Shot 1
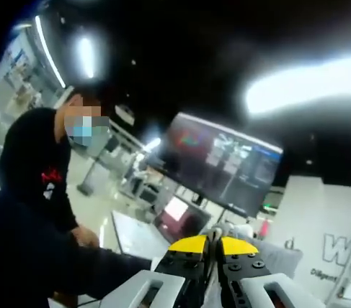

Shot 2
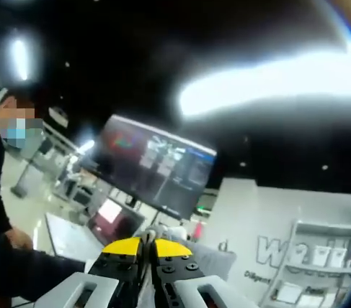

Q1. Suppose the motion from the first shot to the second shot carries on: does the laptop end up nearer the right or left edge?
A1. left

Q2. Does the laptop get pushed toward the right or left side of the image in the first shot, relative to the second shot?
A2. right

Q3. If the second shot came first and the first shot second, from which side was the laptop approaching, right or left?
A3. left

